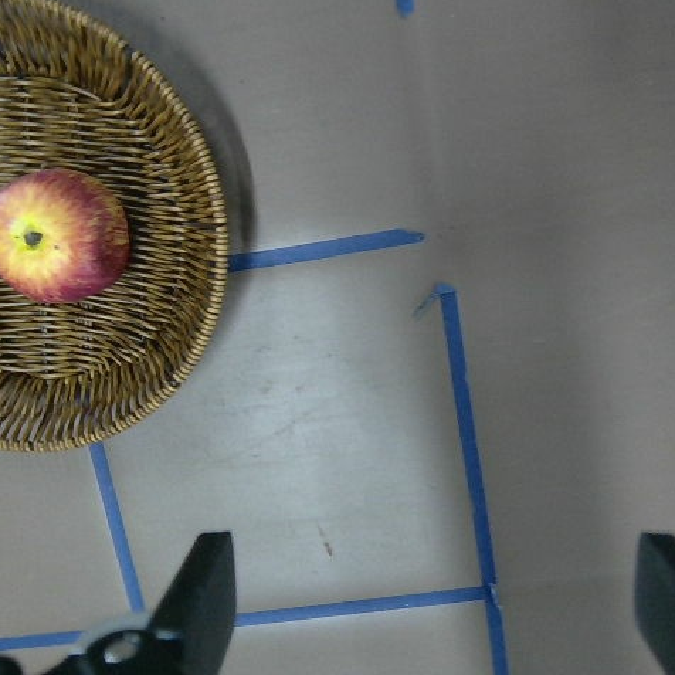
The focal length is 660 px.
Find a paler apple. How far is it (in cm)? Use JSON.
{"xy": [56, 238], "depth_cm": 34.7}
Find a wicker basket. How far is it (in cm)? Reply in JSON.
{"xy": [24, 85], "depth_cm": 37.1}
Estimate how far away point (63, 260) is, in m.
0.350
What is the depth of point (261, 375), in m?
0.412
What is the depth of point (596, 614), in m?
0.440
